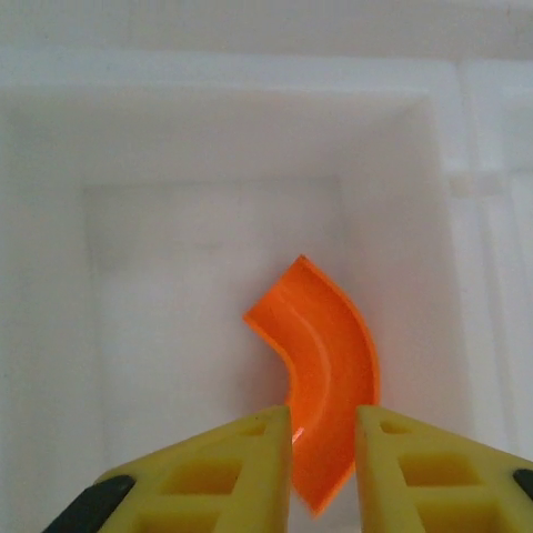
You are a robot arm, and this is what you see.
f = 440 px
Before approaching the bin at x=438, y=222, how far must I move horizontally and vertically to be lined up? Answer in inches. Right: 1.2in; up: 1.2in
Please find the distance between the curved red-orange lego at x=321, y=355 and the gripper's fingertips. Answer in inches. 2.1in
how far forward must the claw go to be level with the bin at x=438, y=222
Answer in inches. 1.7in
